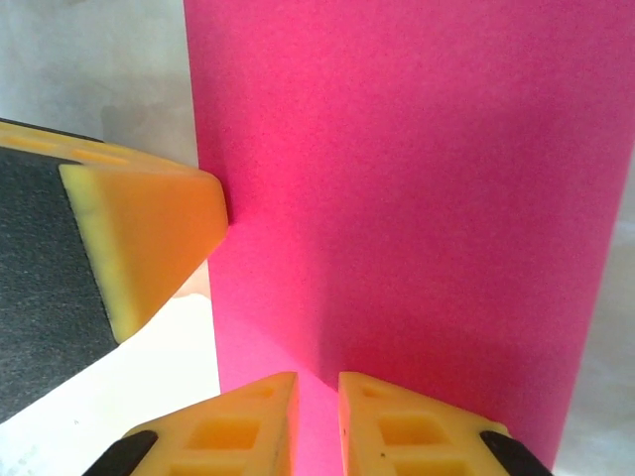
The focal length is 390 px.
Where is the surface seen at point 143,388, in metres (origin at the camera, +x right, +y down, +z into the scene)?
(-0.065, 0.055, 0.145)

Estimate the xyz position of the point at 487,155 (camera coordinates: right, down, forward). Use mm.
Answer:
(30, -16, 69)

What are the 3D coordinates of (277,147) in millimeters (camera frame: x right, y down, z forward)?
(-9, -22, 88)

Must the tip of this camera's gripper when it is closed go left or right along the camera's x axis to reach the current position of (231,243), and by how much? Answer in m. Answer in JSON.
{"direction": "left", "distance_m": 0.023}

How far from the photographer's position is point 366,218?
8.4 cm

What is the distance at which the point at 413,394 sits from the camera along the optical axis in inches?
3.03

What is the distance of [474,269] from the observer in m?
0.076

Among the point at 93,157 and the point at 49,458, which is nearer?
the point at 93,157

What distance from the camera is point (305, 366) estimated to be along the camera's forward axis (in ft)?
0.342

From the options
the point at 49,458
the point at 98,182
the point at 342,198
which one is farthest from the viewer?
the point at 49,458

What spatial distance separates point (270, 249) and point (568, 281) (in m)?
0.064

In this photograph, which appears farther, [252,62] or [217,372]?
[217,372]

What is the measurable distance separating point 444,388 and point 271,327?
4.6cm

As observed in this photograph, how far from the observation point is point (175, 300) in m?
0.121

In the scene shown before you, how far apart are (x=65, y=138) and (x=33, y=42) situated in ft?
0.177

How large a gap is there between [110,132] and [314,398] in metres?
0.095

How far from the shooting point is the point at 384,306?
8.8 cm

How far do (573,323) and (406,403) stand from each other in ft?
0.113

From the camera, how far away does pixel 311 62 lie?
79 millimetres

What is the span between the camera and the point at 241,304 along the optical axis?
10.8cm

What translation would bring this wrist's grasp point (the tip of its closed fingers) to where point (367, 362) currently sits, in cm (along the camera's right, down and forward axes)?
(1.1, -0.6, 0.1)

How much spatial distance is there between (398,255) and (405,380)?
0.031m

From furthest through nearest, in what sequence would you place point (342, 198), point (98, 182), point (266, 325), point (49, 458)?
point (49, 458) → point (266, 325) → point (342, 198) → point (98, 182)

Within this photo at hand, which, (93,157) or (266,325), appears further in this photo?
(266,325)

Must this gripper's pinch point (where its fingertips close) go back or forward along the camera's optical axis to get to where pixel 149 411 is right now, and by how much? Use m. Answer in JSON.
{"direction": "forward", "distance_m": 0.055}

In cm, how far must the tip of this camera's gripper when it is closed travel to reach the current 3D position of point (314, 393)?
1.4

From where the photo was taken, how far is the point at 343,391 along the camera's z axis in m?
0.081
